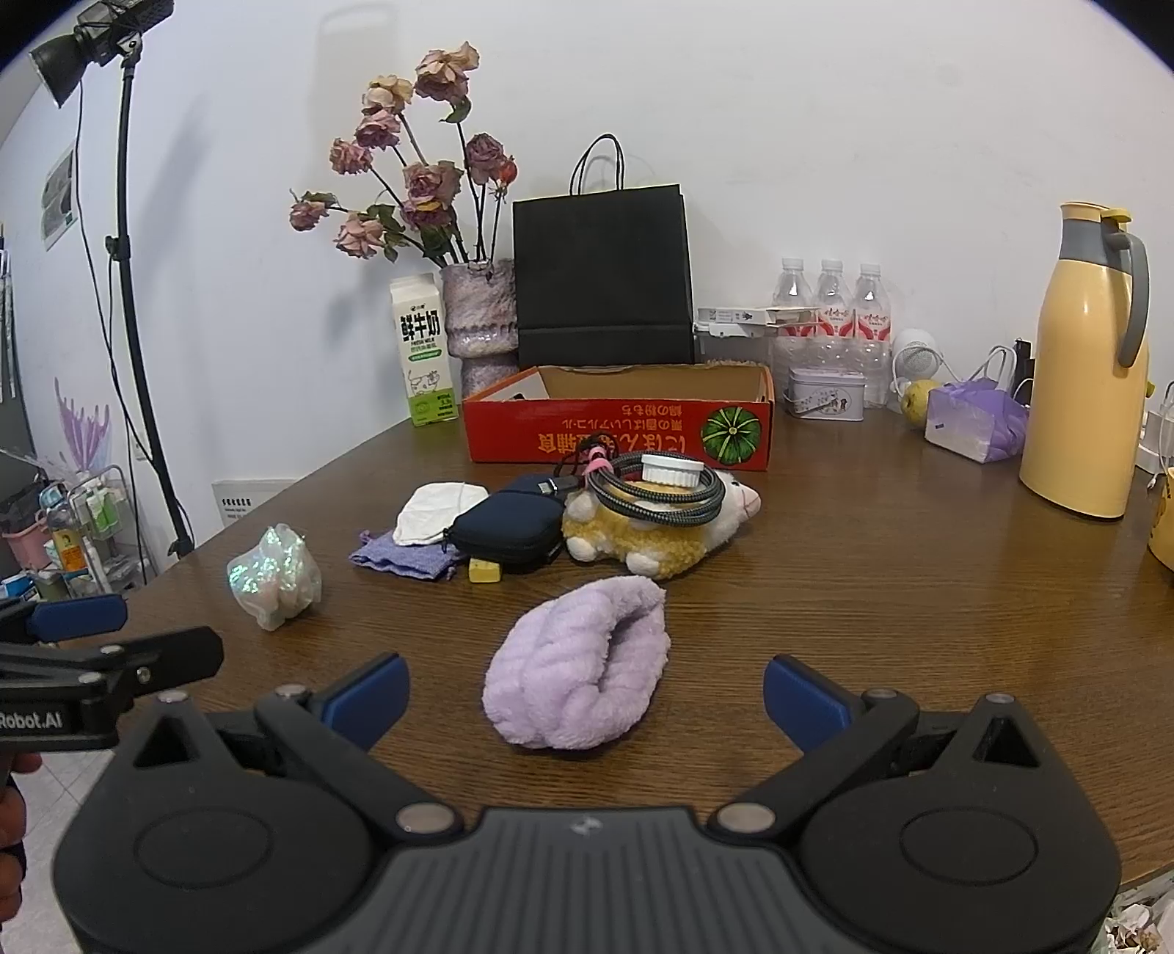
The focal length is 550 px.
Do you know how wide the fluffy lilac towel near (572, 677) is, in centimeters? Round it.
8
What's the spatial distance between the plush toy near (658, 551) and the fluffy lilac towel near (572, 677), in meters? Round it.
0.14
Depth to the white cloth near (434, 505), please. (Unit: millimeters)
456
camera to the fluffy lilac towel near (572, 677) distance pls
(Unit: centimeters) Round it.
21
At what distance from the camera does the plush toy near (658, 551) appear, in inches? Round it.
13
